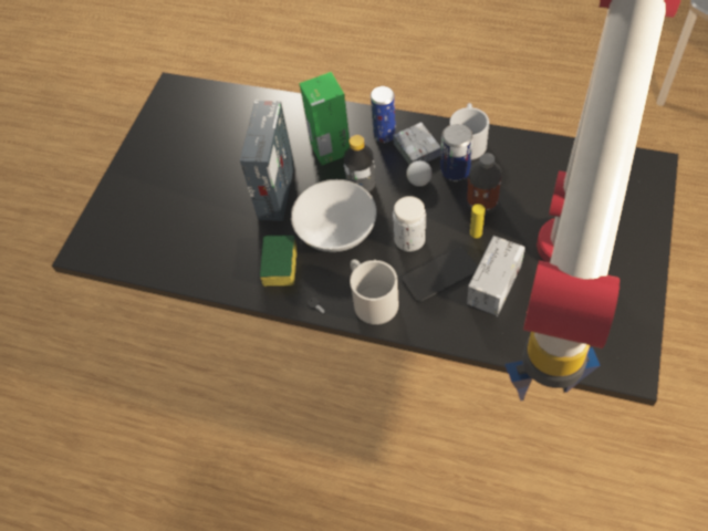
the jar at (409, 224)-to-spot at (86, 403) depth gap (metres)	0.84
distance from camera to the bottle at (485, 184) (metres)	1.59
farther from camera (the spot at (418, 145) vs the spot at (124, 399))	spot at (124, 399)
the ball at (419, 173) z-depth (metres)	1.69
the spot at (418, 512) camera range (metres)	2.15
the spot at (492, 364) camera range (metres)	1.49
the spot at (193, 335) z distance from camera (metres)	2.51
